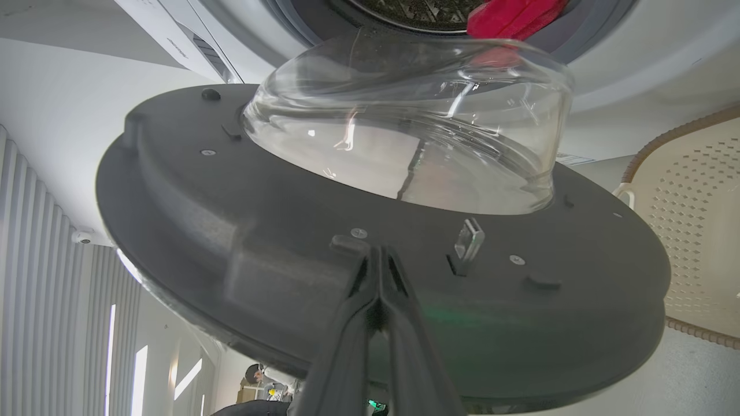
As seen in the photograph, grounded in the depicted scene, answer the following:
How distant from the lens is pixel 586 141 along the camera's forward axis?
1.585ft

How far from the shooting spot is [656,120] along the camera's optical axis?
0.36 metres

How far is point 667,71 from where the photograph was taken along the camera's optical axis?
26.8 cm

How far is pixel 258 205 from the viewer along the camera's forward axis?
0.12 metres

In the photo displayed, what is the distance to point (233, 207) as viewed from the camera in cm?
12.1

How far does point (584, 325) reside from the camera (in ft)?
0.41

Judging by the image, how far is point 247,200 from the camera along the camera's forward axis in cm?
12.7

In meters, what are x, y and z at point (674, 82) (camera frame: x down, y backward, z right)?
(-0.161, -0.280, 0.327)

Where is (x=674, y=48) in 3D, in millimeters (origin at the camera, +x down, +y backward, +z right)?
(-171, -240, 283)

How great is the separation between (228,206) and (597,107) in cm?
46.9

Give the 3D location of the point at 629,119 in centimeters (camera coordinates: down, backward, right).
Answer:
(-15.8, -37.6, 36.2)

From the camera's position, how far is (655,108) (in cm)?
33.7

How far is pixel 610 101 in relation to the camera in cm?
34.7

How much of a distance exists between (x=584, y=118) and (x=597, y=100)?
0.06 metres
